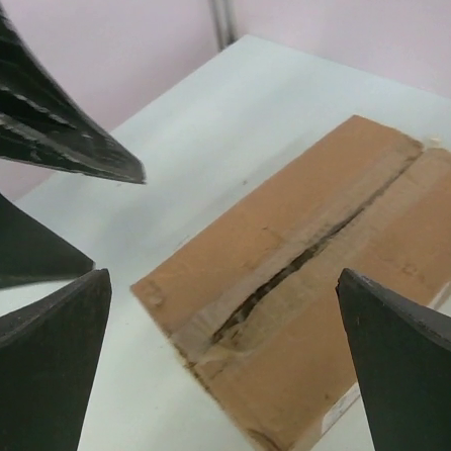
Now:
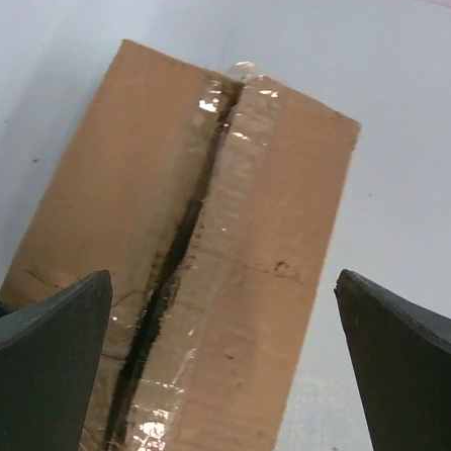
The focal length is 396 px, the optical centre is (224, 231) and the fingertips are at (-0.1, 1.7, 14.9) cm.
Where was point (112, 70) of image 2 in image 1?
[340, 126]
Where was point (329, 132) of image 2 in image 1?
out of view
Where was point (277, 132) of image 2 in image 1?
[440, 184]
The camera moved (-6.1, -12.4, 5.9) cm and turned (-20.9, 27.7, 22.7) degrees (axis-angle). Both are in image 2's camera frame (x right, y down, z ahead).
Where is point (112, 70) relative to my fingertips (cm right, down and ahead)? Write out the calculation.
Match in image 1: (340, 126)
Lens distortion: small
Corrected for the turn = (340, 126) rotated by (20.9, -27.7, -22.7) degrees = (57, -59)
Disparity in y = -59 - 70 = -129 px
Pixels from centre = -59 - 231 = -290 px
Depth = (focal length · move down - pixels from centre · move ahead) / disparity = (396 · (-12.4) - (-290) · 5.9) / (-129) = (-4910.4 - (-1711)) / (-129) = -3199.4 / (-129) = 24.8 cm
Right of the camera = (x - centre x) · depth / focal length = (112 - 224) · 24.8 / 396 = -7.0 cm
Down from the camera = (y - centre y) · depth / focal length = (70 - 231) · 24.8 / 396 = -10.1 cm
Offset = (right, down, depth) - fingertips = (-7.0, -10.1, 24.8) - (-0.1, 1.7, 14.9) = (-6.9, -11.8, 9.9) cm
Between the fingers? no
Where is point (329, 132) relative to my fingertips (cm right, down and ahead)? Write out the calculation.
Match in image 1: out of view, so can't triangulate
Estimated depth ≈ 25.0 cm
Right of the camera = (x - centre x) · depth / focal length = (329 - 224) · 25.0 / 396 = 6.6 cm
Down from the camera = (y - centre y) · depth / focal length = (132 - 231) · 25.0 / 396 = -6.2 cm
Offset = (right, down, depth) - fingertips = (6.6, -6.2, 25.0) - (-0.1, 1.7, 14.9) = (6.7, -7.9, 10.1) cm
Between the fingers? no
